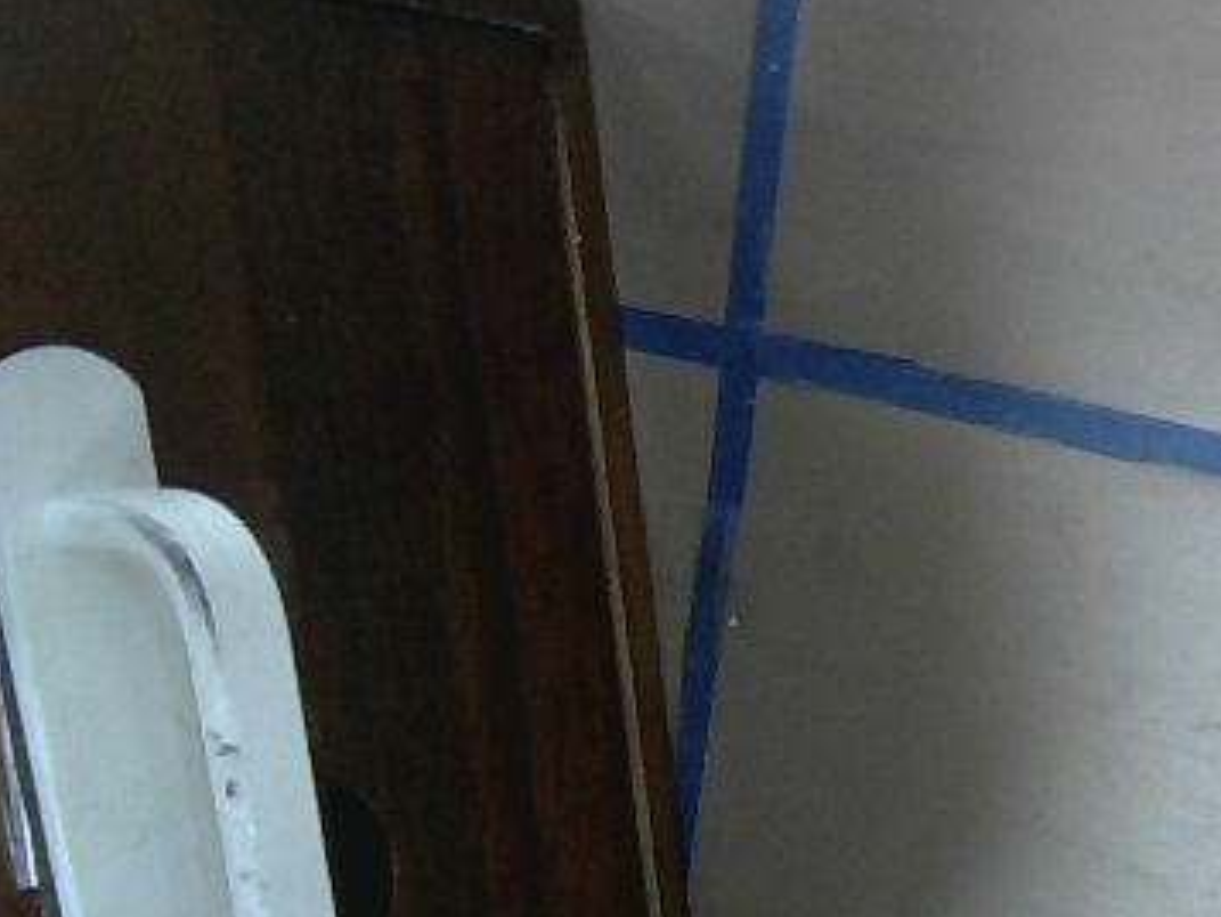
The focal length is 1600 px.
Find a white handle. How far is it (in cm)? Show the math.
Pixel: (138, 593)
Opposite edges: (39, 804), (307, 750)
Span in the image = √((307 − 39)² + (804 − 750)²) = 273 px
Physical span ≈ 3.9 cm
Depth = focal length × physical span ÷ span in the image = 1600 × 3.9 ÷ 273 = 22.9 cm
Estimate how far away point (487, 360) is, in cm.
32.7
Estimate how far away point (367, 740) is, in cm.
30.0
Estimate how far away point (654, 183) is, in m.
0.353
